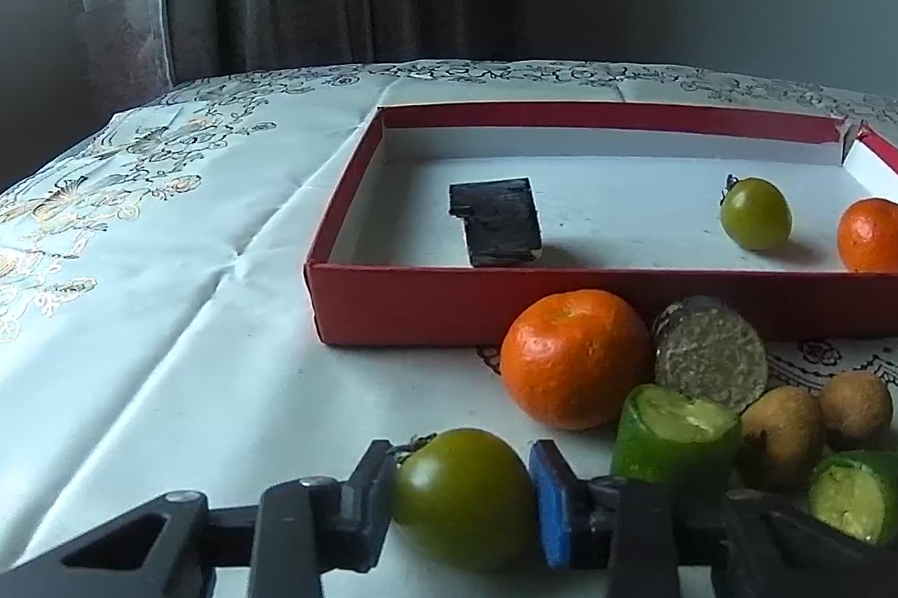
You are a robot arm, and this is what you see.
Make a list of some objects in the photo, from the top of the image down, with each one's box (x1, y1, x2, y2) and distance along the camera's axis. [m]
1. black charcoal block: [449, 178, 541, 267]; 0.240 m
2. cut green cucumber: [610, 384, 741, 504]; 0.137 m

